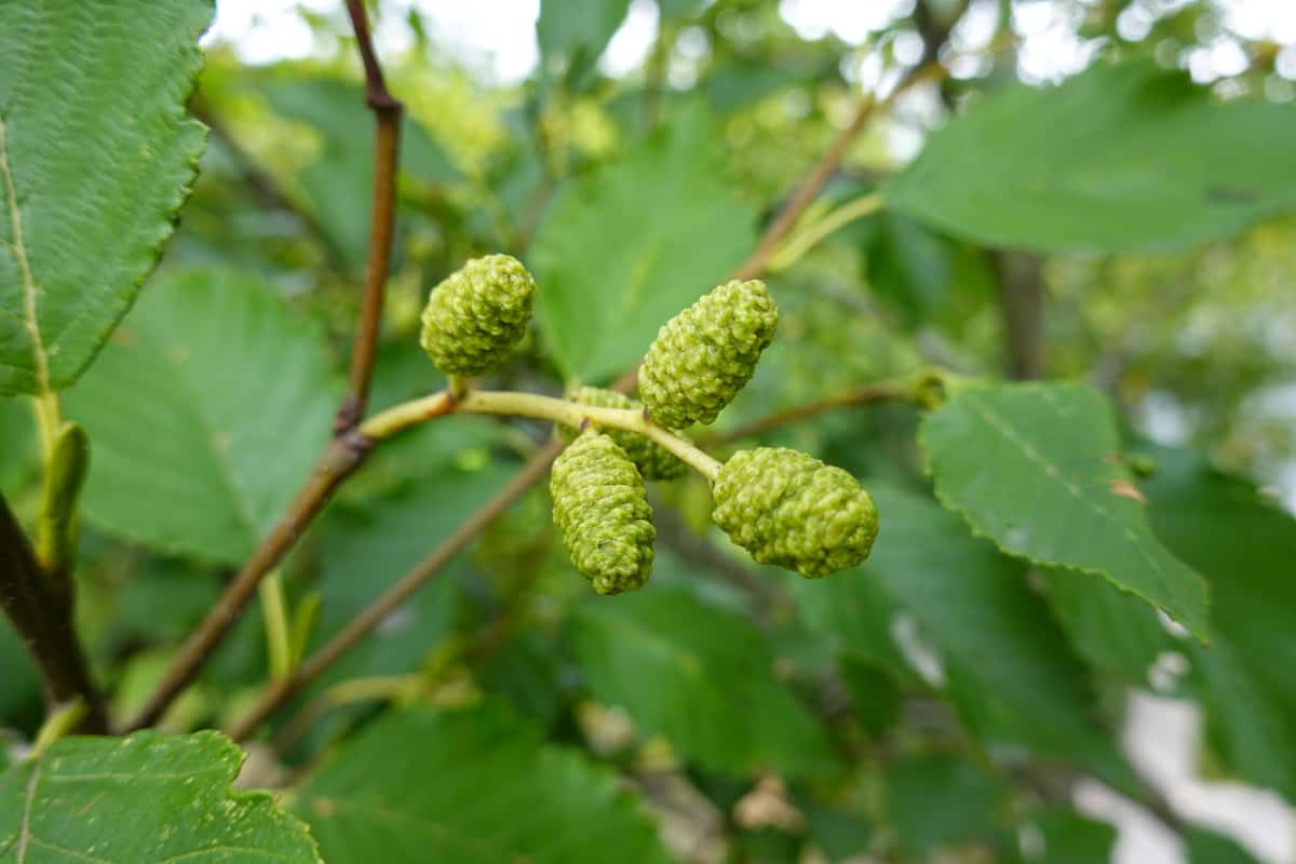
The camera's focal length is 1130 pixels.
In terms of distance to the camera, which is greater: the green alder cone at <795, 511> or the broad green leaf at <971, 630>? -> broad green leaf
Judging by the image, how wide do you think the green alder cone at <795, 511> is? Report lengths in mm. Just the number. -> 9
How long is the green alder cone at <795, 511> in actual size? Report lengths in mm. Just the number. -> 14
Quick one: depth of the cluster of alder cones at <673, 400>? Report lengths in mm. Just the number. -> 99
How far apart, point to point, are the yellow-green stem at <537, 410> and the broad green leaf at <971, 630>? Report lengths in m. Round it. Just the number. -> 0.11
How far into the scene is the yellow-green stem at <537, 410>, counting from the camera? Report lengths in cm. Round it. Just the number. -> 11
